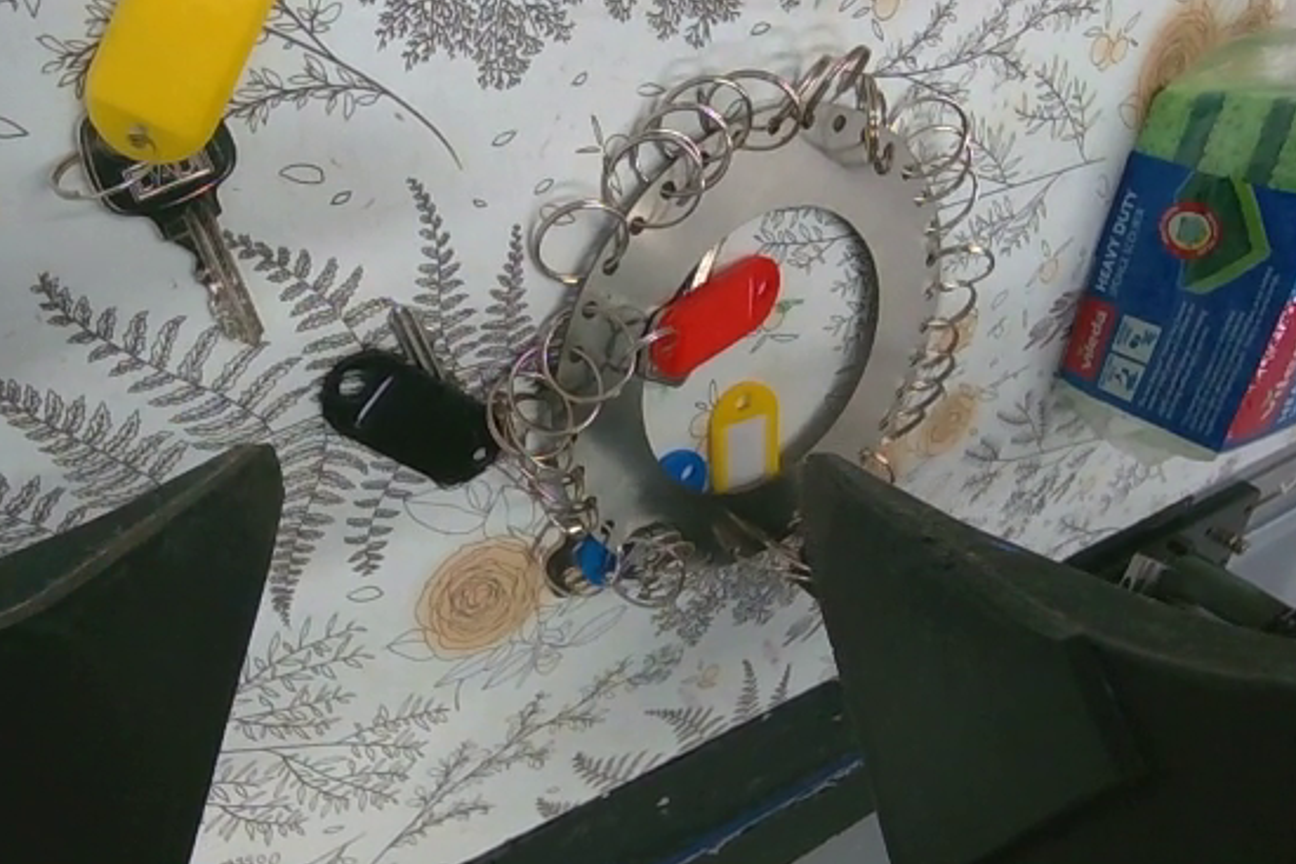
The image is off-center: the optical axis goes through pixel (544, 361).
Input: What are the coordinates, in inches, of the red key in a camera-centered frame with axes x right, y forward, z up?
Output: [1.9, 9.4, 0.6]
